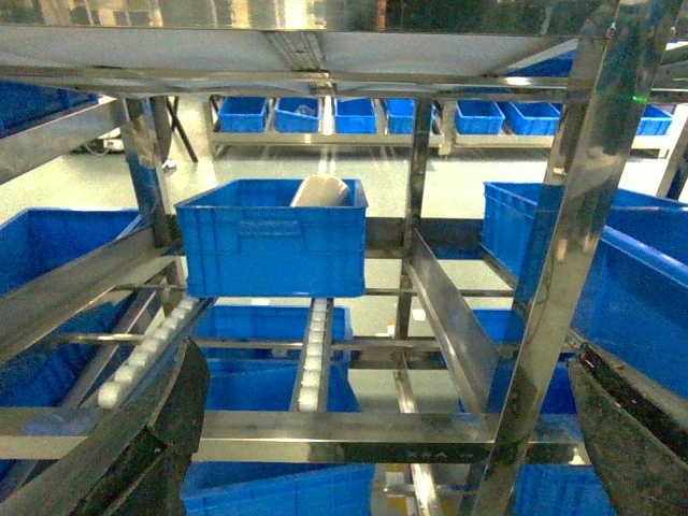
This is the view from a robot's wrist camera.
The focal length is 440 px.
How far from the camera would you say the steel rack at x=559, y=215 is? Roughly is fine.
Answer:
roughly 33 cm
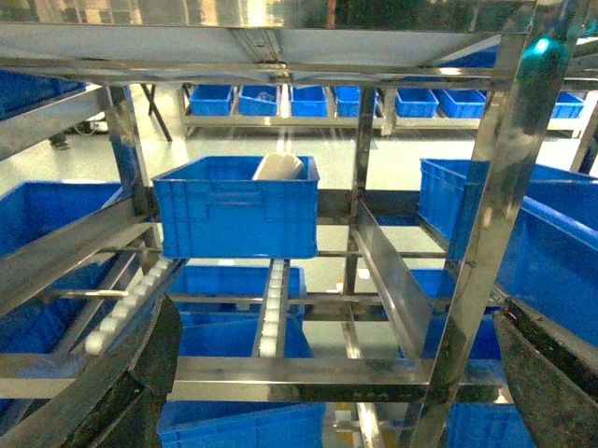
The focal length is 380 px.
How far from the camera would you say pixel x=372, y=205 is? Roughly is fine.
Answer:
roughly 113 cm
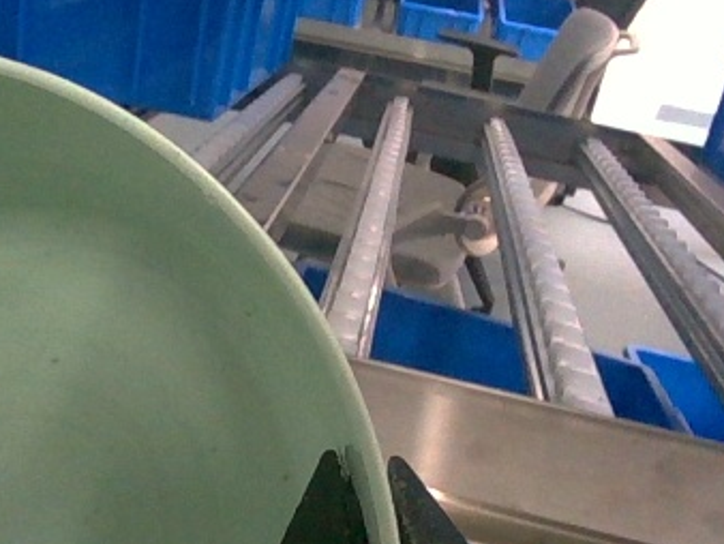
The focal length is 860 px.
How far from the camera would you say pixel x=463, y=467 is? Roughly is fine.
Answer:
roughly 46 cm
